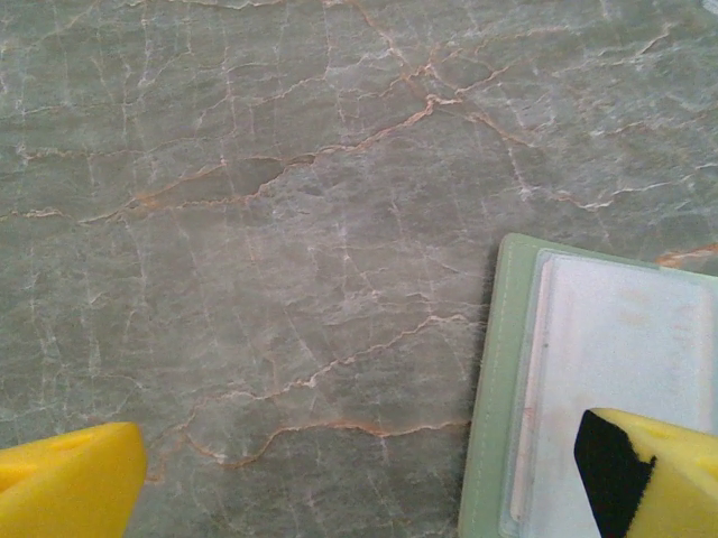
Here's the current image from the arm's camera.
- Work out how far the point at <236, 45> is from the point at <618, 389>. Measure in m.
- 0.20 m
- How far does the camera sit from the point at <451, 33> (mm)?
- 190 mm
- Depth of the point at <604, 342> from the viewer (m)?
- 0.15 m
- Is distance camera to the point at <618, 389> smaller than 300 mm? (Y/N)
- Y
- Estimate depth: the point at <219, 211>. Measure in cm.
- 17 cm
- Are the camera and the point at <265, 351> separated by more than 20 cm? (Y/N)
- N
